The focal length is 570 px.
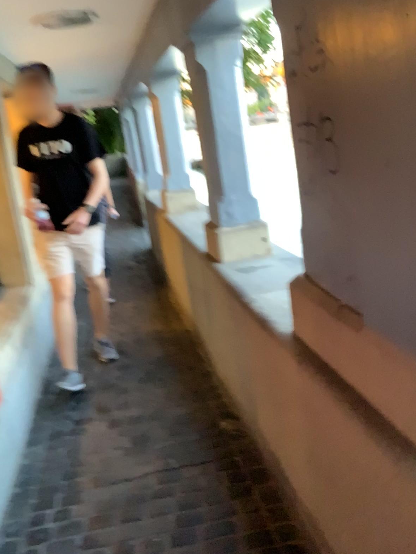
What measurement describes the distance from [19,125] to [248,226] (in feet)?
6.10

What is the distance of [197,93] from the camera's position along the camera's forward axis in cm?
268

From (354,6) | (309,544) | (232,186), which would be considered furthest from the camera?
(232,186)

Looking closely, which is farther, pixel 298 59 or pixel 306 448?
pixel 306 448

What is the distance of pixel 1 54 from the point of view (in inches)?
140

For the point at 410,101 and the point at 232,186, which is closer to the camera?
the point at 410,101

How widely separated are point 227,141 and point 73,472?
65.7 inches

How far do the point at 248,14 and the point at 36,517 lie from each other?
218 centimetres

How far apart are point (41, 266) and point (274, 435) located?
1.87 metres

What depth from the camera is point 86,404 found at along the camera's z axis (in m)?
3.09

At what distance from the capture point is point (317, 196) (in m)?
1.50

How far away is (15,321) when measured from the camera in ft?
10.4

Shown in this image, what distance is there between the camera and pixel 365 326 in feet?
4.41

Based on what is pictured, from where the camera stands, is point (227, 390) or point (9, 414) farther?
point (227, 390)

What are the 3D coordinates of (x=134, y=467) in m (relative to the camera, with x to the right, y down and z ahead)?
(-0.31, 0.80, 2.44)

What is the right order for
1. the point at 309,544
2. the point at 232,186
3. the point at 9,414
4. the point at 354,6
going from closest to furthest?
the point at 354,6 < the point at 309,544 < the point at 9,414 < the point at 232,186

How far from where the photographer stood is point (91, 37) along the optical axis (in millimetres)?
3882

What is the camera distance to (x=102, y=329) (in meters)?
3.86

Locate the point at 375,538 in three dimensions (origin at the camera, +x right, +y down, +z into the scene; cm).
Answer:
(38, 60, 134)

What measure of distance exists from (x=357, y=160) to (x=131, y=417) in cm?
205

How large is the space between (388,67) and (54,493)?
80.8 inches

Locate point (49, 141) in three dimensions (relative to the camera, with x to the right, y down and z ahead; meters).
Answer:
(-0.91, -0.77, 3.20)

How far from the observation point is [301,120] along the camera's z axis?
1.50 metres
